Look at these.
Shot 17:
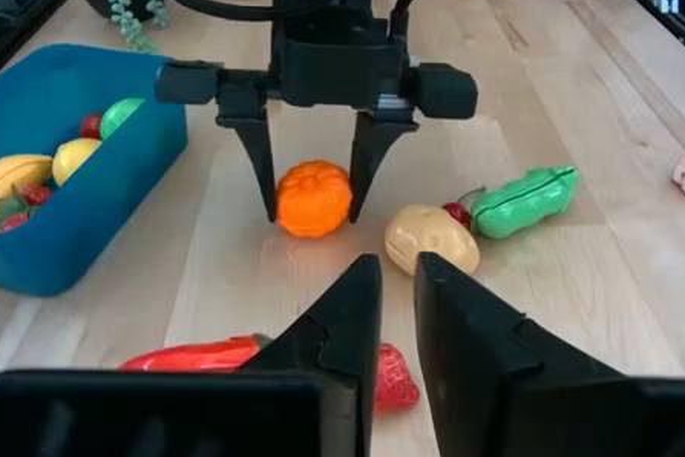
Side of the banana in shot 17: left.
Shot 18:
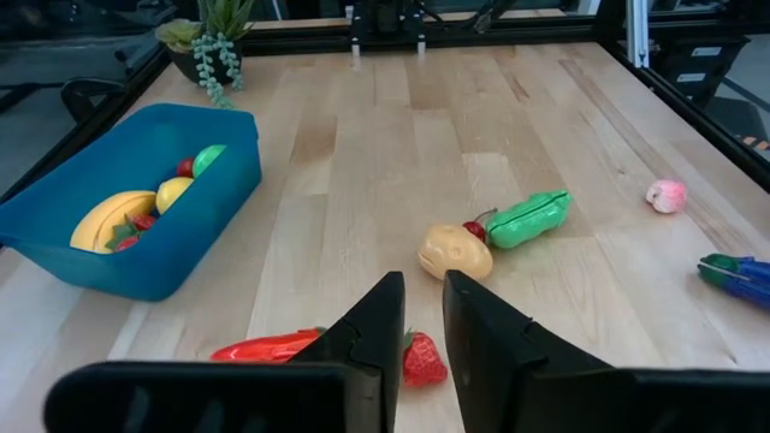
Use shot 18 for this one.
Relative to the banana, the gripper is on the right.
